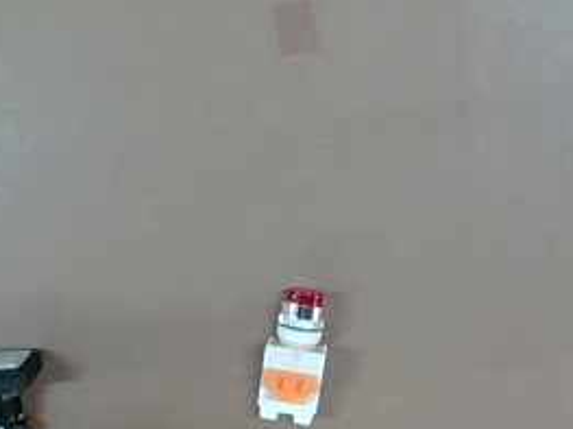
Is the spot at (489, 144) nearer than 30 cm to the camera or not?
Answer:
no
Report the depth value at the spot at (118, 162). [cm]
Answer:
The depth is 53.1 cm.
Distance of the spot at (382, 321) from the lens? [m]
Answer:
Close to 0.525 m.
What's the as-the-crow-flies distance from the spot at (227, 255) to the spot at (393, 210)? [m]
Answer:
That's roughly 0.106 m.
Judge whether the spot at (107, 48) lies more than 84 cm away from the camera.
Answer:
no
